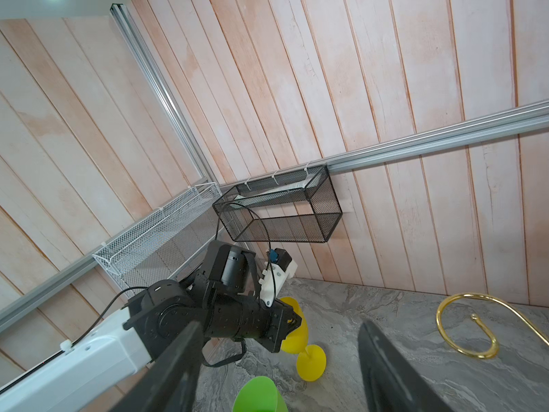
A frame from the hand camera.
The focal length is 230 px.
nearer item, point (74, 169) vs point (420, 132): point (420, 132)
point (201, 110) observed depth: 715 millimeters
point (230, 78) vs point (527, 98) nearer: point (527, 98)
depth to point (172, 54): 666 millimeters
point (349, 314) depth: 625 millimeters
